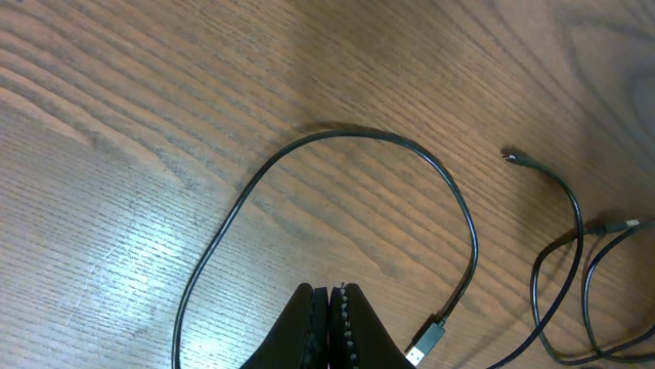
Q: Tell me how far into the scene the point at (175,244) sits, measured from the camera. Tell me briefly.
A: About 22.9 centimetres from the camera.
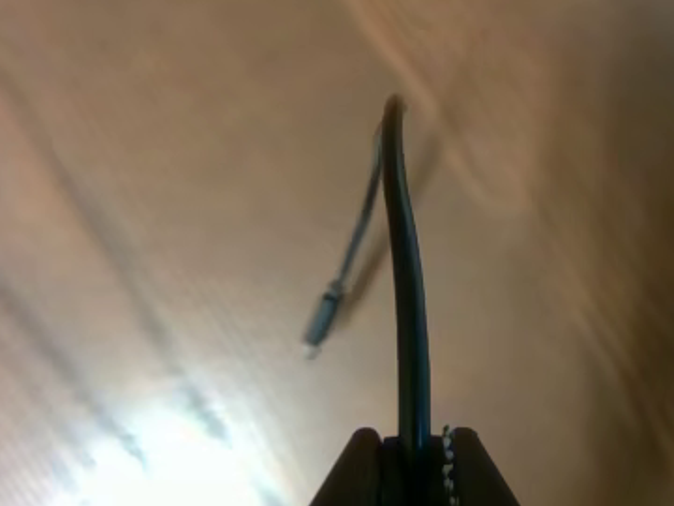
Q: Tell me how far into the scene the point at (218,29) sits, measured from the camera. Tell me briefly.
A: About 36.5 centimetres from the camera.
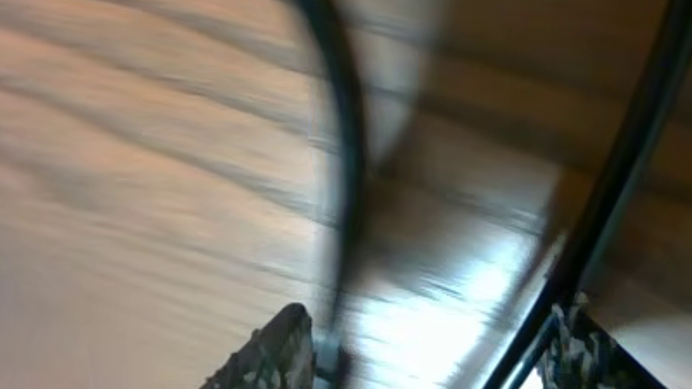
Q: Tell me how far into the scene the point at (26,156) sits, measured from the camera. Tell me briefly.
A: About 12.9 centimetres from the camera.
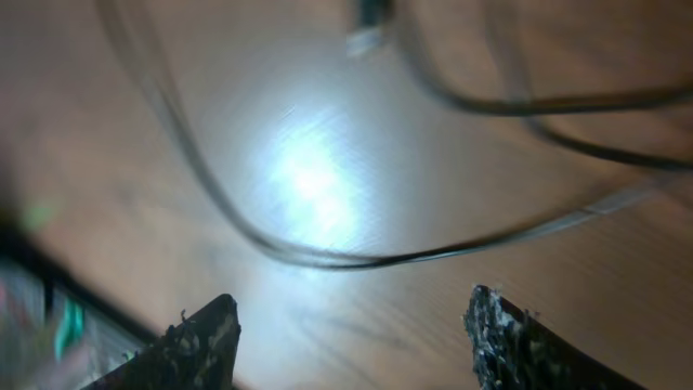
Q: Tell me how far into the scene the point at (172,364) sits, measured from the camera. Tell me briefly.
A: About 6.2 centimetres from the camera.
